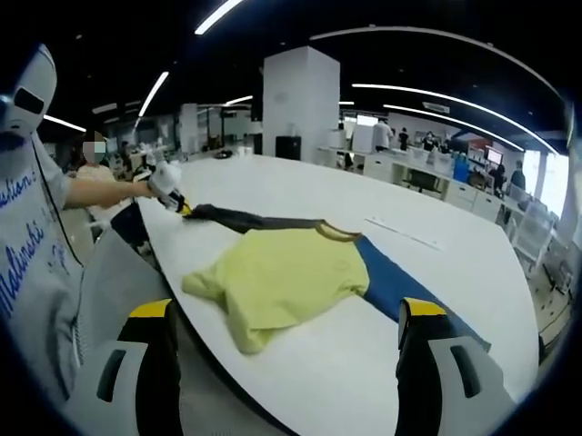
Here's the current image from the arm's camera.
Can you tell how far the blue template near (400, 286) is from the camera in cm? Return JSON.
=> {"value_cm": 33}
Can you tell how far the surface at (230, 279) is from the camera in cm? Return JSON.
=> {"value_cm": 32}
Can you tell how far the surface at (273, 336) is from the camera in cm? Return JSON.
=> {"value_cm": 25}
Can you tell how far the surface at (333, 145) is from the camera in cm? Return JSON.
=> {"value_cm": 269}
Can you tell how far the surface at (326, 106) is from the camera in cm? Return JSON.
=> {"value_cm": 290}
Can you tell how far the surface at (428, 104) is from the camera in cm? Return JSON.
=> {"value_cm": 386}
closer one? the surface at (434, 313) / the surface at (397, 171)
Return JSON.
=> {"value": "surface at (434, 313)"}
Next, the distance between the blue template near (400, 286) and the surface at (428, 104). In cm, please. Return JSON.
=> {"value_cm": 647}
